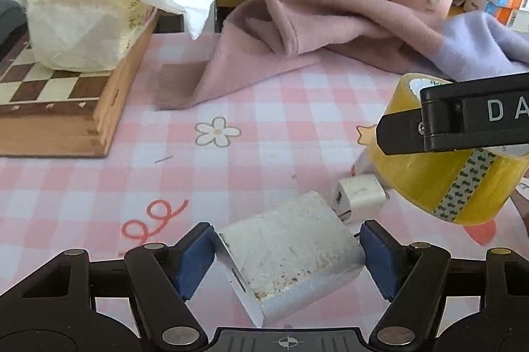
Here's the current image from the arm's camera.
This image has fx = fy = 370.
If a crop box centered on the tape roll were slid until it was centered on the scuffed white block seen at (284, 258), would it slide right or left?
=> left
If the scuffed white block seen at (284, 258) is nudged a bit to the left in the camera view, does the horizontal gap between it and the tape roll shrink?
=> no
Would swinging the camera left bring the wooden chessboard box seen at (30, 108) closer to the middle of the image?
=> yes
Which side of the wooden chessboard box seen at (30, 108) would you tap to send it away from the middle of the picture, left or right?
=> right
